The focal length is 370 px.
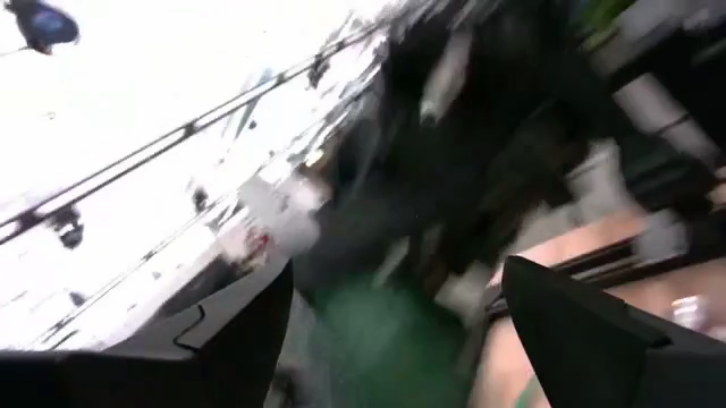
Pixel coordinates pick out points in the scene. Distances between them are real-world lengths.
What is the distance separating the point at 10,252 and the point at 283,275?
410.4cm

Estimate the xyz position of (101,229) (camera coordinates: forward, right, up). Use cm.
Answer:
(326.6, -237.6, -19.9)

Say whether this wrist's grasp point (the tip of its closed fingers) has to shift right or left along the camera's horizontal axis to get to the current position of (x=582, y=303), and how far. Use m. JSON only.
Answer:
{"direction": "right", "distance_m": 0.034}

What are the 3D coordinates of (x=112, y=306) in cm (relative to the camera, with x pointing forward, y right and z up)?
(339.5, -236.5, -92.7)

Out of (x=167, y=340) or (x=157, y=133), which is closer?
(x=167, y=340)

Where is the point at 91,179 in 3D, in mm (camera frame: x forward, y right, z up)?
(3114, -2354, 238)

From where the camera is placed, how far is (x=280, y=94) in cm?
369.8

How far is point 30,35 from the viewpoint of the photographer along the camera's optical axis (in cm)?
234.9

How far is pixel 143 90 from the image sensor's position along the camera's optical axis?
305.8cm

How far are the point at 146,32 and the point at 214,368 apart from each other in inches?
139.89

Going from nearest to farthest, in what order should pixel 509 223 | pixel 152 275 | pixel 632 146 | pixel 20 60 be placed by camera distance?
pixel 509 223, pixel 632 146, pixel 20 60, pixel 152 275

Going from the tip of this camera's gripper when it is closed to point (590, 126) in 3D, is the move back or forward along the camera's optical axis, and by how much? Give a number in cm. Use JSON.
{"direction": "forward", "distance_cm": 15.0}

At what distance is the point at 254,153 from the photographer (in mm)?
3736

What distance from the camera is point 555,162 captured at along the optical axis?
22.5 cm

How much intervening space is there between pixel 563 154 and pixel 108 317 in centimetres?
418.1

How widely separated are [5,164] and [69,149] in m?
0.399

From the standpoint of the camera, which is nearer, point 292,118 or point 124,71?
point 124,71

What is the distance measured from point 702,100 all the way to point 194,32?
11.216 ft

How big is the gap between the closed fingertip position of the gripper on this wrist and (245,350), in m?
0.050

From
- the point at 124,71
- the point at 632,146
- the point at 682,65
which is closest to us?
the point at 632,146

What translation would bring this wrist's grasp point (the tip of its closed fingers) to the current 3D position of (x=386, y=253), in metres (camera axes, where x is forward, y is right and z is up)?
(0.017, -0.003, 0.003)

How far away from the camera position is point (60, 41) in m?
2.462

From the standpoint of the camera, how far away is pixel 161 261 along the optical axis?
11.499ft

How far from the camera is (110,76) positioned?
2.840 meters

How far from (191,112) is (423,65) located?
371.4cm

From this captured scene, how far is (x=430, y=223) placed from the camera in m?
0.133

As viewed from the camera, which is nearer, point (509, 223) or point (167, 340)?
point (167, 340)
